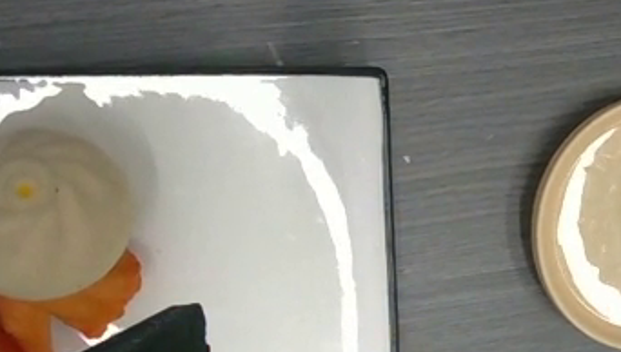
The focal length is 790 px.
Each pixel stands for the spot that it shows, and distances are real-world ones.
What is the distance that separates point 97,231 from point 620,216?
8.29 inches

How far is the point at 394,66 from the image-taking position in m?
0.325

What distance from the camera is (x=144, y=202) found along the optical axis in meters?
0.314

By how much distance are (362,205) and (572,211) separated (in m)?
0.091

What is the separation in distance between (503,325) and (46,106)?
0.671ft

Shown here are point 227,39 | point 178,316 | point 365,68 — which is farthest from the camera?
point 227,39

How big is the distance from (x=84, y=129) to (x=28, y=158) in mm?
36

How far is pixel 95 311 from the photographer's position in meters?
0.309

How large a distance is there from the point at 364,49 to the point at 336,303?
0.104 meters

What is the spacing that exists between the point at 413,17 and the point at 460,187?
0.242 ft

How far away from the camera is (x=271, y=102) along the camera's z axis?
0.304 meters

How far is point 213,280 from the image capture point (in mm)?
319

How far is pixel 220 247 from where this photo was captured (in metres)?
0.317

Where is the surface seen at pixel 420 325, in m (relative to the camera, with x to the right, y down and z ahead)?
(0.048, 0.066, 0.338)

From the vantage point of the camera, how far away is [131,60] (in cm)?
32.0

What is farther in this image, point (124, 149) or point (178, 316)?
point (124, 149)

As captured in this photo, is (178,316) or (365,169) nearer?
(178,316)

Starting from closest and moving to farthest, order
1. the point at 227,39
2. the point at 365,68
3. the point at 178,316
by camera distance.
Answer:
the point at 178,316
the point at 365,68
the point at 227,39

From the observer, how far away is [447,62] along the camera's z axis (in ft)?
1.068

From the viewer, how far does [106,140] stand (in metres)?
0.308

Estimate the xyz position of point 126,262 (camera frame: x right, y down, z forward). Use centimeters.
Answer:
(-6.8, 3.3, 30.9)

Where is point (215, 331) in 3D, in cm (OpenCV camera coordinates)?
(-3.7, 6.3, 32.2)

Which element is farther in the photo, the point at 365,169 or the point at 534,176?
the point at 534,176
